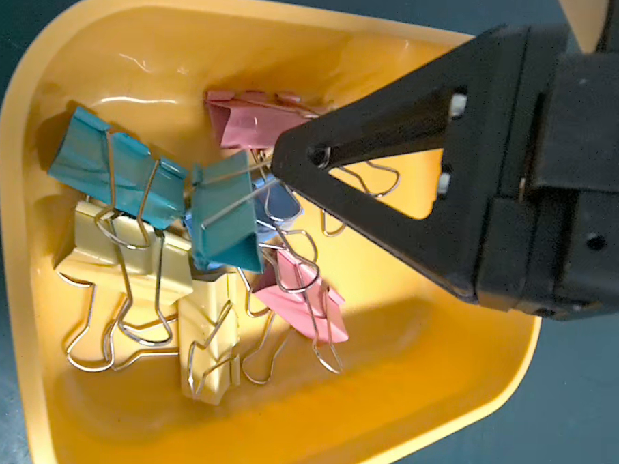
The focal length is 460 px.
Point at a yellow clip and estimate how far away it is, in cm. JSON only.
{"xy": [208, 316], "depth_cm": 19.4}
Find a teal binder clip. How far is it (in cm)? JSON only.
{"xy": [104, 163], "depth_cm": 17.5}
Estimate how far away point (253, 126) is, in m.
0.195
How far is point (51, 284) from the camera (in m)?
0.178
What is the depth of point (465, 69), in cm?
12.4
